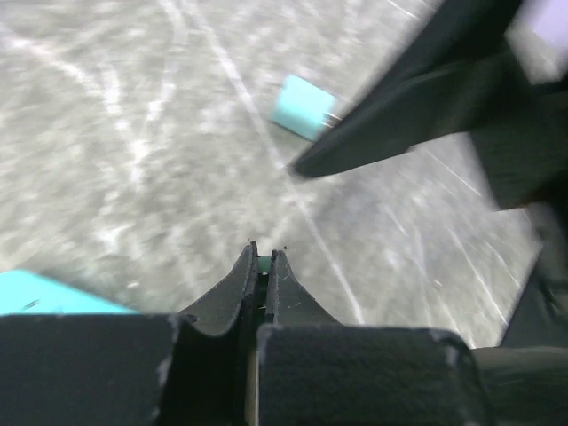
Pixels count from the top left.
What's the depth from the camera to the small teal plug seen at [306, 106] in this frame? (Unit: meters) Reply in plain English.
Around 0.289m.

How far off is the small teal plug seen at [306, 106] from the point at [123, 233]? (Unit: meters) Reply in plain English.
I get 0.173m.

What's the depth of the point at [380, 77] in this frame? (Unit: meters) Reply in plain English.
That's 0.120m.

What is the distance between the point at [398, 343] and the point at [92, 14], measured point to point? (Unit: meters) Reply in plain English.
About 0.361m apart.

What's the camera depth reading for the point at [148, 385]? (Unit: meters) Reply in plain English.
It's 0.030m away.

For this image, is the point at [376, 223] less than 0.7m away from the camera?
yep

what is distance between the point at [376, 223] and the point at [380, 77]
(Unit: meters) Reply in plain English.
Roughly 0.198m in a straight line.

